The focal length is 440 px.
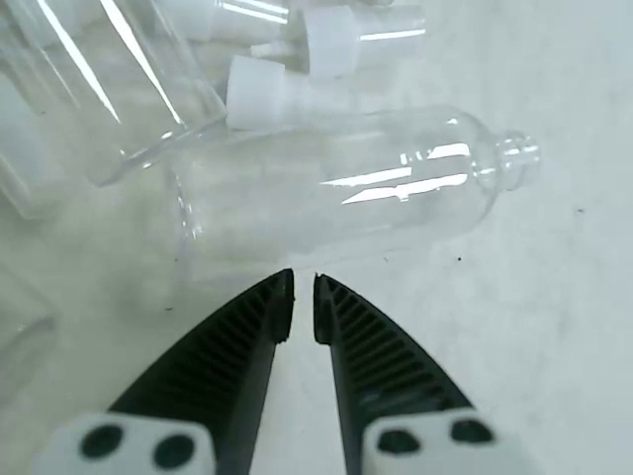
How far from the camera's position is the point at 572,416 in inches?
7.05

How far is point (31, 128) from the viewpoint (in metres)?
0.150

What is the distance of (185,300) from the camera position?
0.152 m

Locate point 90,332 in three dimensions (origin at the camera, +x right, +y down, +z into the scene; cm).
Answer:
(-7.5, 3.0, 14.4)

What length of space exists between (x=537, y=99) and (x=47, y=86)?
0.188 m

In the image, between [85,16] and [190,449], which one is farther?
[85,16]

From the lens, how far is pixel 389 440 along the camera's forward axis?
0.077m

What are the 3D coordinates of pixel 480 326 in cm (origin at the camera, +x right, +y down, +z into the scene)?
(5.9, 3.4, 17.1)

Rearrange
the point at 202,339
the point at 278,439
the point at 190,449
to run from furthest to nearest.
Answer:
the point at 278,439 → the point at 202,339 → the point at 190,449

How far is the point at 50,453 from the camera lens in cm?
7.0

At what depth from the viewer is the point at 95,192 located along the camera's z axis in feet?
0.503

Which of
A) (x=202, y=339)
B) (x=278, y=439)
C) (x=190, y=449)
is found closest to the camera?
(x=190, y=449)

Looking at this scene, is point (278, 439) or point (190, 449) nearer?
point (190, 449)

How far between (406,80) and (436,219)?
57 millimetres

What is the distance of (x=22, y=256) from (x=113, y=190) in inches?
1.37

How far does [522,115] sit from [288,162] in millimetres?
101

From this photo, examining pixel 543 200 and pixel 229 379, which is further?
pixel 543 200

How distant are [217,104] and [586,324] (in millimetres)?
171

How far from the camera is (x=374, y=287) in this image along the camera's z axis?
166 mm

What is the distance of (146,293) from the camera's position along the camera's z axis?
0.150 metres

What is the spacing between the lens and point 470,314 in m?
0.171

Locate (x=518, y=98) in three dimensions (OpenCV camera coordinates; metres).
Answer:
(0.081, -0.058, 0.187)

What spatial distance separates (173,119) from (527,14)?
0.158m
